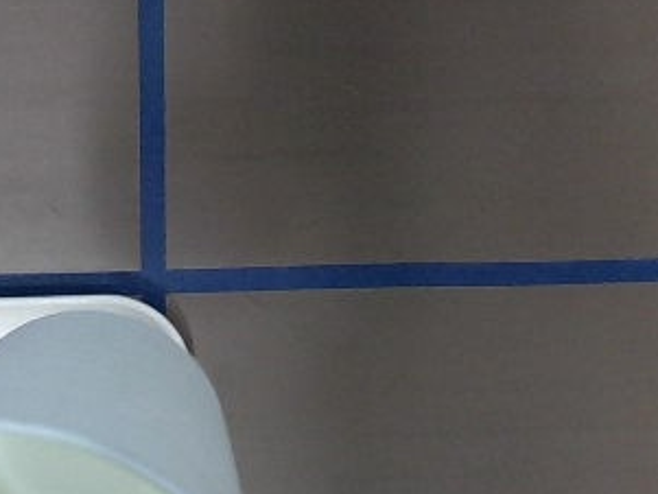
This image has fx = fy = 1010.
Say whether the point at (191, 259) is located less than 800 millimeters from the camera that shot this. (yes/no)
Yes.
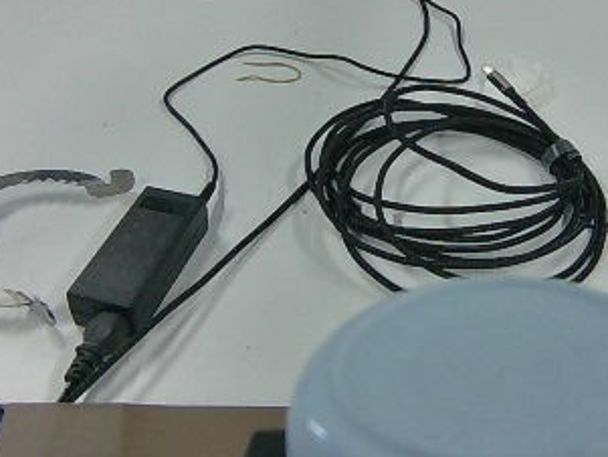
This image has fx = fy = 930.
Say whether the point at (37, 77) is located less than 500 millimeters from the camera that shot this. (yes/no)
No.
